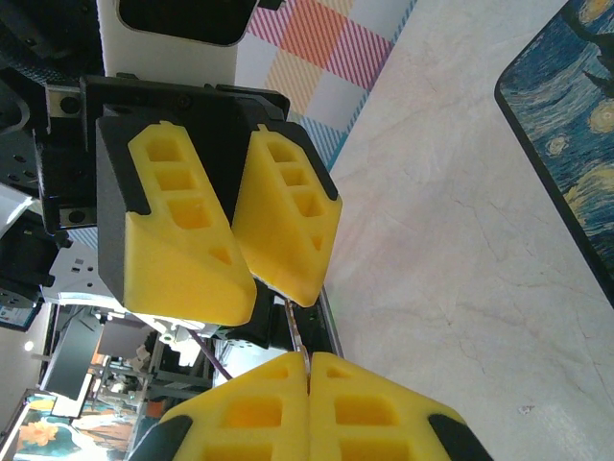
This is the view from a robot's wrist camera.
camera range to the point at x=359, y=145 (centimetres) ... 60.8
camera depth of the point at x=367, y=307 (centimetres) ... 44.2
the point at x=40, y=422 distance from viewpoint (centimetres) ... 315.8
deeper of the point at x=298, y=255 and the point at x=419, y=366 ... point at x=419, y=366
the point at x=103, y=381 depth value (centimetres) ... 328.0
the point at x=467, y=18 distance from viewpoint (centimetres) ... 42.8
